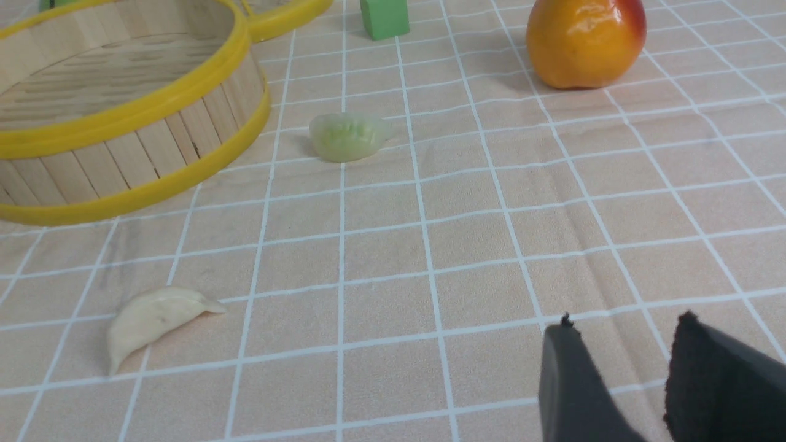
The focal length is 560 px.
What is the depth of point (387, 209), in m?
0.346
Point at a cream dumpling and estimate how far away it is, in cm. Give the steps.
Position in the image: (154, 316)
Opposite edges: (141, 294), (163, 334)
Apparent span = sqrt((163 - 141)**2 + (334 - 294)**2) = 46 px
Actual span ~ 2.3 cm
Depth = focal length * actual span / apparent span = 560 * 2.3 / 46 = 28.0 cm
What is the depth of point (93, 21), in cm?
47.9
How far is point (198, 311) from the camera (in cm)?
28.7
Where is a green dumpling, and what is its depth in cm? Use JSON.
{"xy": [348, 135], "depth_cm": 37.6}
